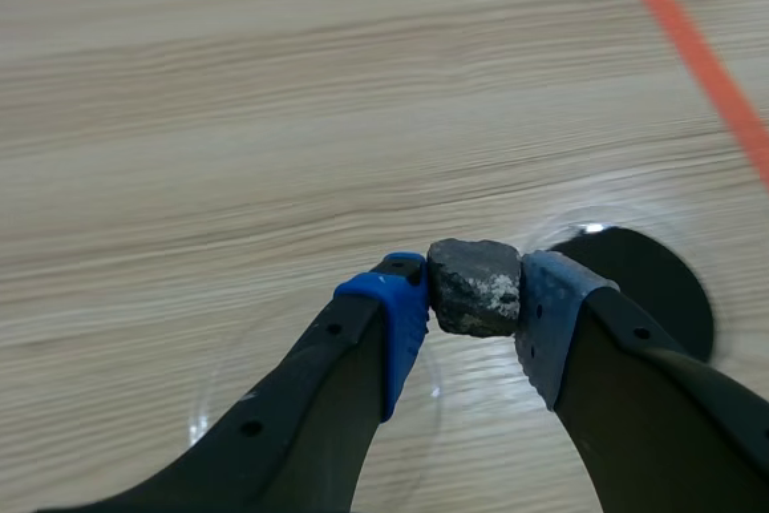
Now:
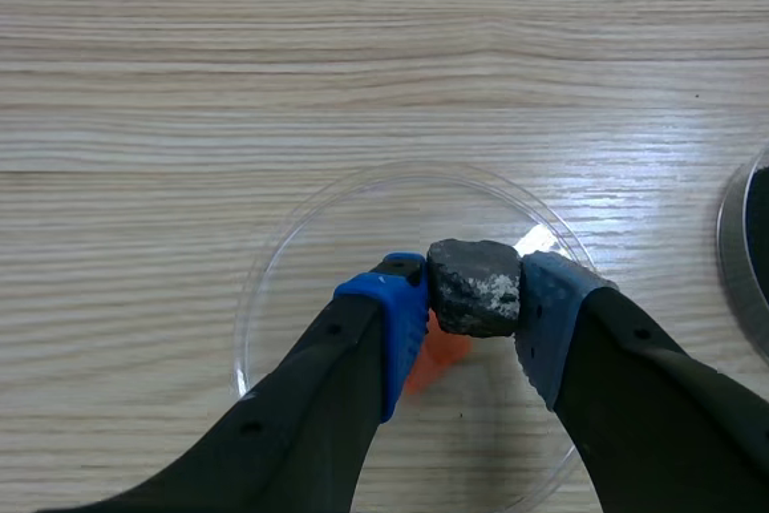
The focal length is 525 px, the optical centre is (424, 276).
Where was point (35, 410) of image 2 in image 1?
[56, 500]
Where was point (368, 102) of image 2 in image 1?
[273, 258]
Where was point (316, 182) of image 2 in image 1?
[242, 315]
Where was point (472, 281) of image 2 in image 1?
moved
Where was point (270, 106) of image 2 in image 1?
[207, 271]
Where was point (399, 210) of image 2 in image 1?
[298, 324]
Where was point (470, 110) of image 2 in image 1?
[341, 252]
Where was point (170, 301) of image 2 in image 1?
[148, 409]
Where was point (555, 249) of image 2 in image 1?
hidden
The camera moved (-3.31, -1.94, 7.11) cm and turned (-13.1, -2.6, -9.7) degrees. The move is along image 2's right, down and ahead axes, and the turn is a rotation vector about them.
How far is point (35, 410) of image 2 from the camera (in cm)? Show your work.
Same point in image 1: (56, 500)
Lens distortion: small
Corrected for the turn = (56, 500) rotated by (13.1, 2.6, 9.7) degrees = (89, 308)
Parallax in y = 308 − 410 = -102 px
Pixels from centre = 308 − 276 = 32 px
Depth = (focal length × move down − pixels from centre × move ahead) ÷ parallax = (525 × (-1.94) − 32 × 7.11) ÷ (-102) = (-1018.5 − 227.52) ÷ (-102) = -1246.02 ÷ (-102) = 12.2 cm
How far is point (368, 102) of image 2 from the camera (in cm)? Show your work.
Same point in image 1: (273, 258)
Lens distortion: small
Corrected for the turn = (273, 258) rotated by (13.1, 2.6, 9.7) degrees = (309, 112)
Parallax in x = 309 − 368 = -59 px
Pixels from centre = 309 − 424 = -115 px
Depth = (focal length × move right − pixels from centre × move ahead) ÷ parallax = (525 × (-3.31) − (-115) × 7.11) ÷ (-59) = (-1737.75 − (-817.65)) ÷ (-59) = -920.1 ÷ (-59) = 15.6 cm
